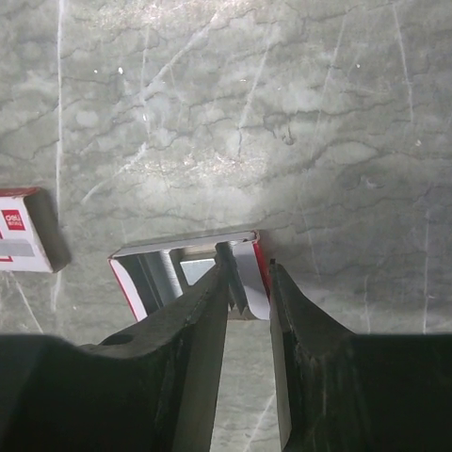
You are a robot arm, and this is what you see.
| lateral gap from the gripper to the box at (6, 226) | 11.2 cm to the left |
| TCP advance needed to reach the box at (6, 226) | 2.4 cm |
